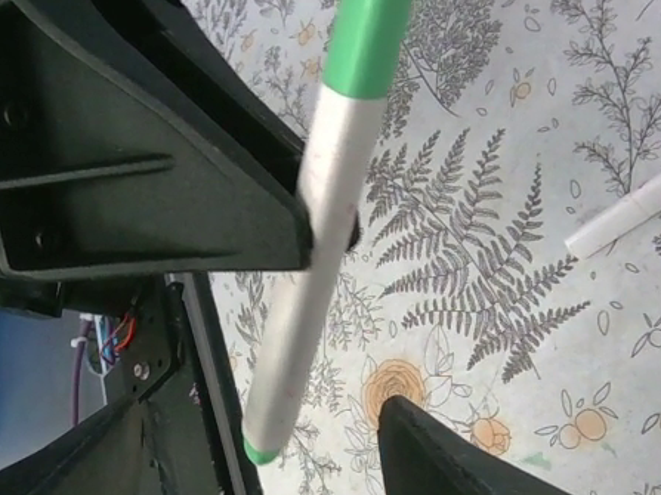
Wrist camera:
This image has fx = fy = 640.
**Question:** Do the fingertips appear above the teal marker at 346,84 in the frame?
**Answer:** no

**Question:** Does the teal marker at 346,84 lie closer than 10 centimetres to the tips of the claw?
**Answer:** yes

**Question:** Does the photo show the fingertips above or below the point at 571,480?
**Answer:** above

